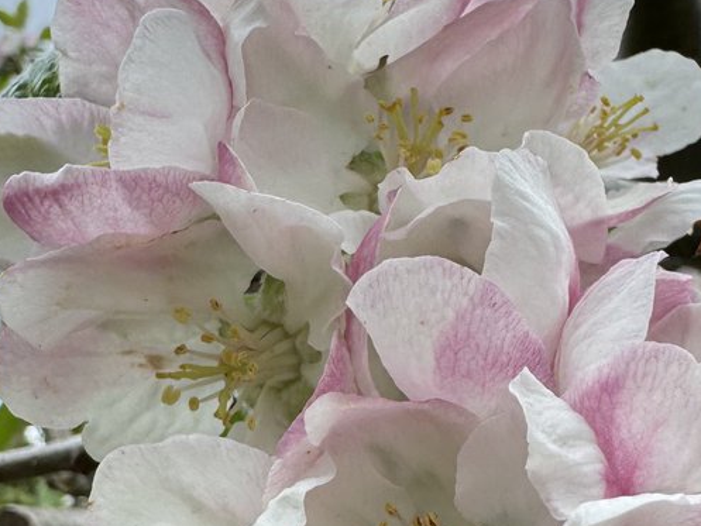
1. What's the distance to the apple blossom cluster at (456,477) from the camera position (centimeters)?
Approximately 18.8 cm.
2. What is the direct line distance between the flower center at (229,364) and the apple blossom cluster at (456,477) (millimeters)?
Best guess: 33 mm.
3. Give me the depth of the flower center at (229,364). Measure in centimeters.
About 20.4 cm from the camera.
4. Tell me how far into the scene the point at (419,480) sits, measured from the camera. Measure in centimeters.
Approximately 19.1 cm.
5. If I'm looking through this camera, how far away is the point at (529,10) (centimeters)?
Estimated at 21.1 cm.
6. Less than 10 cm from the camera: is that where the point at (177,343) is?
no
